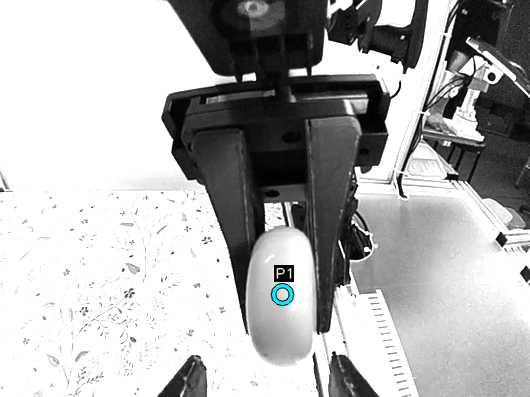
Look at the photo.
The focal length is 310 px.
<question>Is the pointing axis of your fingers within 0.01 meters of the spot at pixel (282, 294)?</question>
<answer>No</answer>
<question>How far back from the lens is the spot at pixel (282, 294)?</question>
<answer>0.085 meters</answer>
